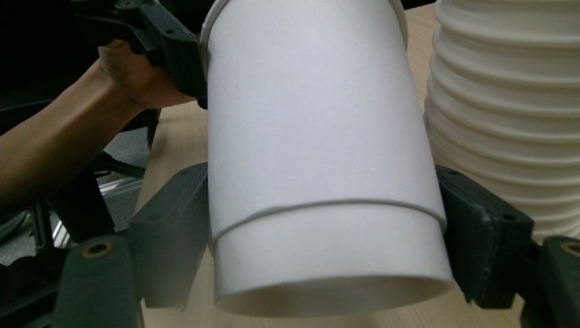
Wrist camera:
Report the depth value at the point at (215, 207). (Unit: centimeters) 6.7 centimetres
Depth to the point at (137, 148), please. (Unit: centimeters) 160.6 centimetres
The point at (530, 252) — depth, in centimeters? 6.5 centimetres
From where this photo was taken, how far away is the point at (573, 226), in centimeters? 14.5 centimetres
